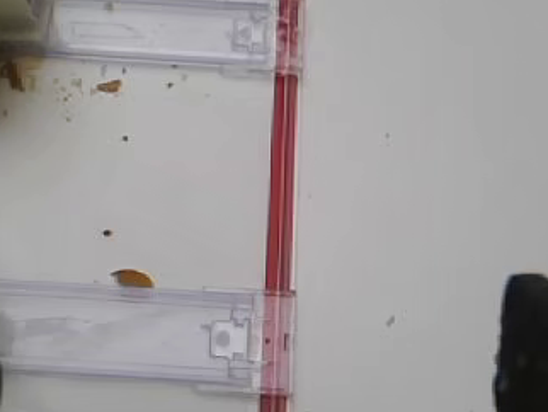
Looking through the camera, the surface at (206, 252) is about 0.336 meters away.
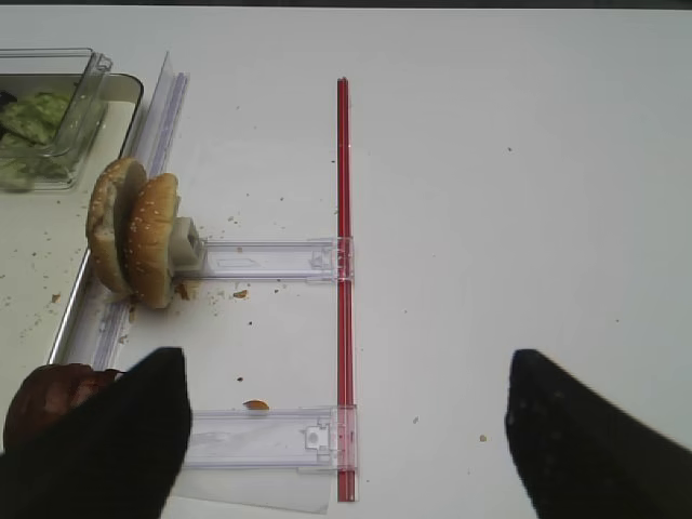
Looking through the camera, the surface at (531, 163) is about 0.478 meters away.
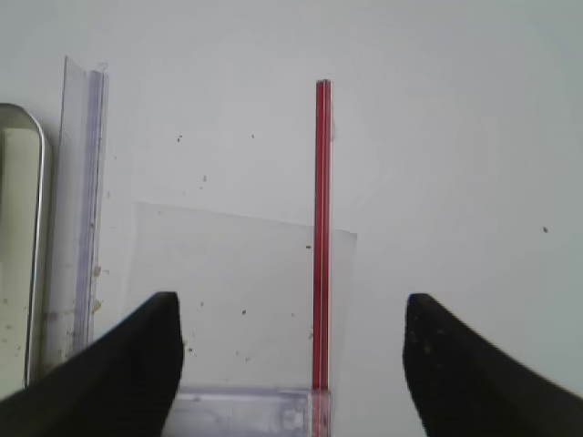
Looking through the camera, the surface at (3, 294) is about 0.309 meters away.
